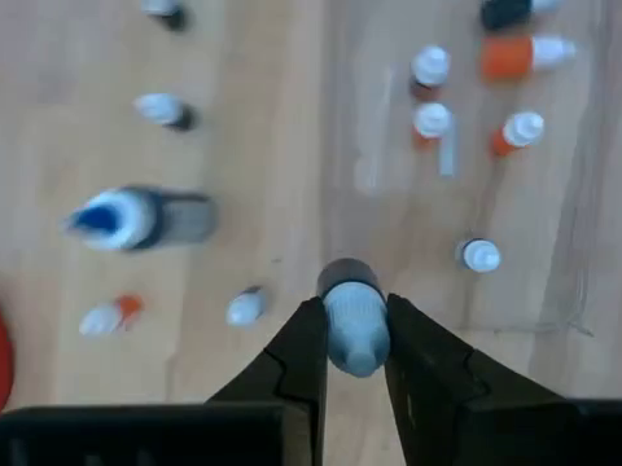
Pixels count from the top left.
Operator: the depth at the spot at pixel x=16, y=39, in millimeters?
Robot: Approximately 287 millimeters
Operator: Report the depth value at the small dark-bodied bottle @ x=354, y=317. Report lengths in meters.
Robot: Approximately 0.090 meters
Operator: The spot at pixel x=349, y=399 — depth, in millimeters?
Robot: Approximately 270 millimeters
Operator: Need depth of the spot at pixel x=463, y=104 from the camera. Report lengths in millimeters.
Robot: Approximately 252 millimeters
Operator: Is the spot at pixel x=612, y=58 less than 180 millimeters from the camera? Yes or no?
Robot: No
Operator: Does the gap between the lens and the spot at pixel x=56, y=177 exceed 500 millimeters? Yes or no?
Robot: No
